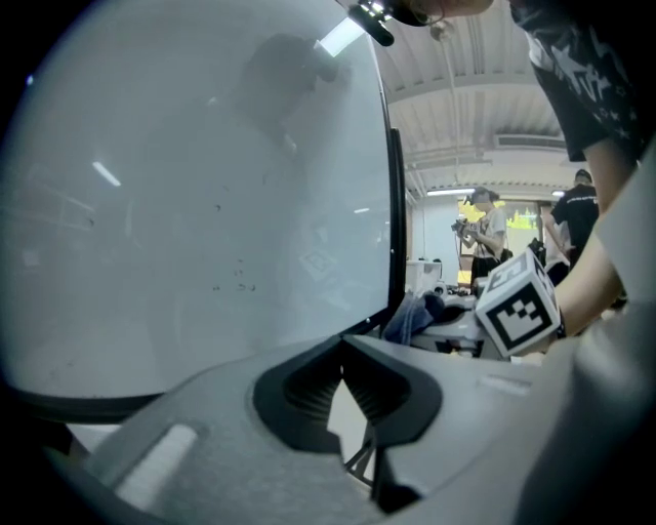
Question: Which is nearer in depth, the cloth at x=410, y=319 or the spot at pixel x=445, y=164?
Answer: the cloth at x=410, y=319

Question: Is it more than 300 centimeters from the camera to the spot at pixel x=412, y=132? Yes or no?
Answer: no

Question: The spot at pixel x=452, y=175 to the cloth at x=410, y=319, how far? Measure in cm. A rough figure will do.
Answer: 340 centimeters

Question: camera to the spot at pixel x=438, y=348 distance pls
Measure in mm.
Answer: 152 millimeters

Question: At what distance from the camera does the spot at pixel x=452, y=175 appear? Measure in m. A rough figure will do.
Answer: 2.25 meters

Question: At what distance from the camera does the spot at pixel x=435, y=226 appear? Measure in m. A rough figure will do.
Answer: 3.22 meters

